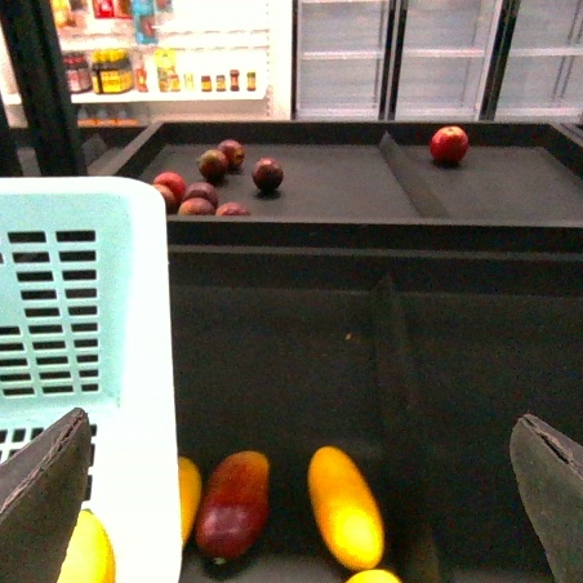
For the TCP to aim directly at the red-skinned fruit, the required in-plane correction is 31 mm left and 317 mm down.
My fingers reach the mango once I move 75 mm right, 327 mm down and 251 mm forward.
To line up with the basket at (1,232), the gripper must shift left.
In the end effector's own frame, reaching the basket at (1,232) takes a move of 174 mm left, 49 mm down and 235 mm forward.
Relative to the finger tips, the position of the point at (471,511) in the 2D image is lower.
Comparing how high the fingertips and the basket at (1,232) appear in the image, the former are lower.
